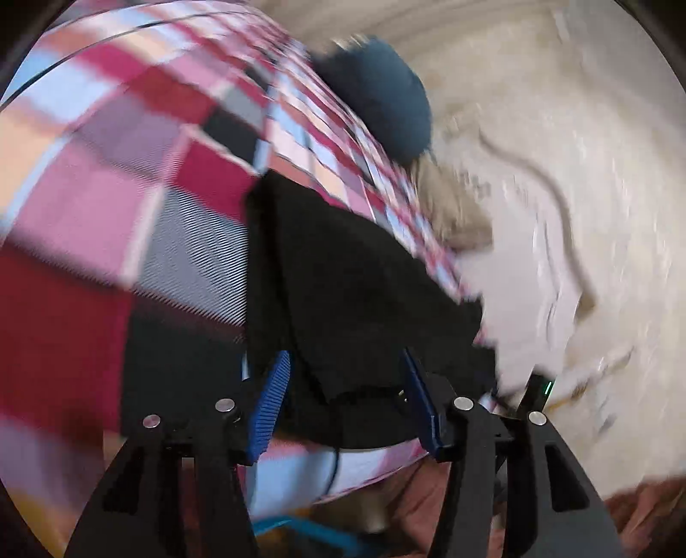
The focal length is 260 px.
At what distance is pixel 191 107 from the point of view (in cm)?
14.5

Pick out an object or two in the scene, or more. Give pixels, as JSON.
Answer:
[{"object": "plaid bedspread", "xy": [107, 180]}]

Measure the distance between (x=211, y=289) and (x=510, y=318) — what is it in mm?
1054

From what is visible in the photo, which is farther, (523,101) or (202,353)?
(523,101)

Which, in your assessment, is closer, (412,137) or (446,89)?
(412,137)

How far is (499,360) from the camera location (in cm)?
85.4

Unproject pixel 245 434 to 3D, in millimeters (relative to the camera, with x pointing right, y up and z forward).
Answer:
(-29, -43, 64)

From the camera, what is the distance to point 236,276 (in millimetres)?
137

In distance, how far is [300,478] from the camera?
0.114 m

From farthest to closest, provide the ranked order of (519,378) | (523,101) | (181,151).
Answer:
1. (523,101)
2. (519,378)
3. (181,151)

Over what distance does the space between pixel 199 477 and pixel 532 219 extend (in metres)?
1.291

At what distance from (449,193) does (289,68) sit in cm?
80.5

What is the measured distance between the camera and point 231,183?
160 millimetres

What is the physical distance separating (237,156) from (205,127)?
3.7cm

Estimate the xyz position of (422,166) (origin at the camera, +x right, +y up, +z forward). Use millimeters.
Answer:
(330, 505, 983)

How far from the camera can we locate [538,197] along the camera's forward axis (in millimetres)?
930

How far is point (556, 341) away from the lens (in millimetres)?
734

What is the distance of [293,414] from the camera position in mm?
126
